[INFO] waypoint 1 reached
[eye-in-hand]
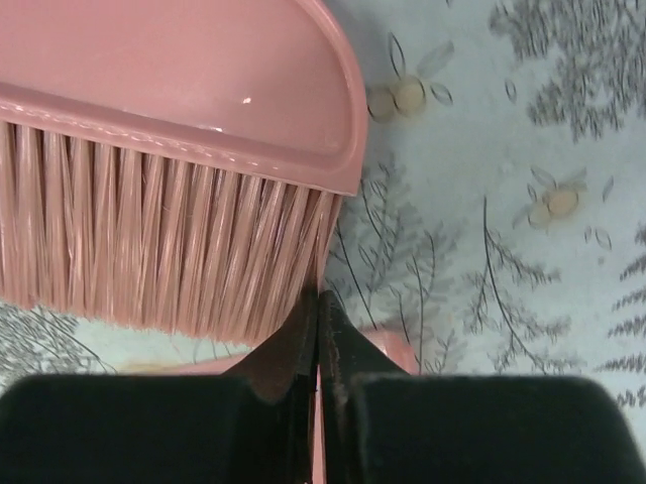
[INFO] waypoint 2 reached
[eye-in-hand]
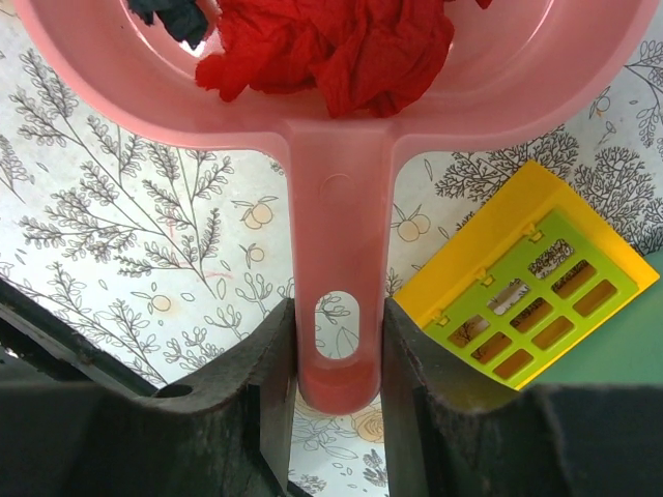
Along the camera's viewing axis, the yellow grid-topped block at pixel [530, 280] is 17.5 centimeters out.
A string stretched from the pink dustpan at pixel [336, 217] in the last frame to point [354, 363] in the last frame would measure 4.5 centimeters.
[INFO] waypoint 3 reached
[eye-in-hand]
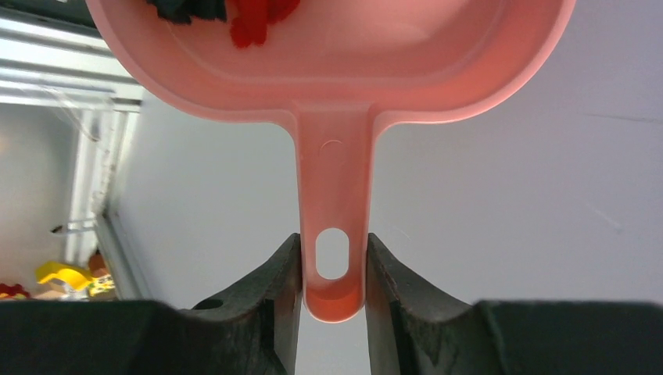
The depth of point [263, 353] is 6.1 centimeters.
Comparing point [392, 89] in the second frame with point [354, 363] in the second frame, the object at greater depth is point [354, 363] in the second frame.
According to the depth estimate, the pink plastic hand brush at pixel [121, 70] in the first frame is 11.3 centimeters from the camera.
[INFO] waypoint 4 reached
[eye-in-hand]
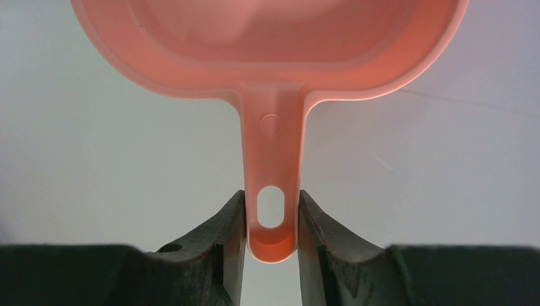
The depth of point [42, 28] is 26.1 centimeters.
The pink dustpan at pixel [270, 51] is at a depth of 13.2 centimeters.
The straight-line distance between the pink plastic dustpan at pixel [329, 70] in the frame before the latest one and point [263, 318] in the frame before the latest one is 9.5 centimeters.
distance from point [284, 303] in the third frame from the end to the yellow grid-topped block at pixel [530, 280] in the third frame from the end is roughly 10.1 centimeters
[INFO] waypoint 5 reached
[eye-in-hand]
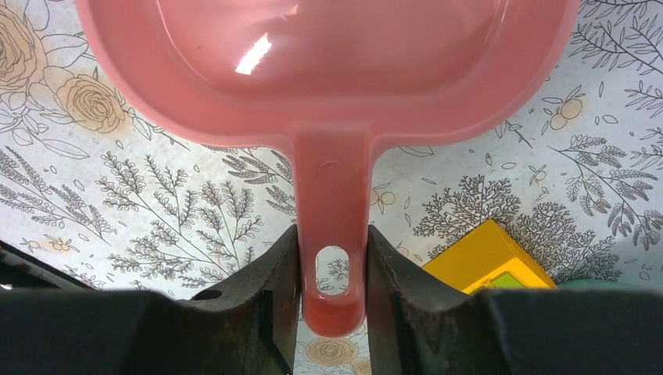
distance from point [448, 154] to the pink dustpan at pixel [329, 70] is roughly 8.0 centimeters
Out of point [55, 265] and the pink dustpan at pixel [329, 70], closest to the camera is the pink dustpan at pixel [329, 70].
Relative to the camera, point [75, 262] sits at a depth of 20.5 centimeters.
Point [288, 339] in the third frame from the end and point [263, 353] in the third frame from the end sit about 3.1 centimeters from each other.
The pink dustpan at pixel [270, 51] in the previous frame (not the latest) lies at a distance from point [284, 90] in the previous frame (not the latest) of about 3.6 centimeters.
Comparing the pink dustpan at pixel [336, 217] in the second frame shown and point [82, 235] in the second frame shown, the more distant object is point [82, 235] in the second frame shown.
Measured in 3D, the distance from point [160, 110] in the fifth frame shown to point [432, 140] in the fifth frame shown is 8.7 centimeters.
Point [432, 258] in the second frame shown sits 20.7 centimeters from the camera.
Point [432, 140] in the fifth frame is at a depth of 10.8 centimeters.
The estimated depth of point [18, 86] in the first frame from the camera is 11.3 centimeters.
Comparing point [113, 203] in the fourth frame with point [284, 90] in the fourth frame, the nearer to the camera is point [284, 90] in the fourth frame.
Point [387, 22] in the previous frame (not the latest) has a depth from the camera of 12.3 centimeters.
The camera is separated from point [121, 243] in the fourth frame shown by 26.5 centimeters.
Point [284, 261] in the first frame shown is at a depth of 13.8 centimeters.
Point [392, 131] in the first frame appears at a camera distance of 12.6 centimeters.
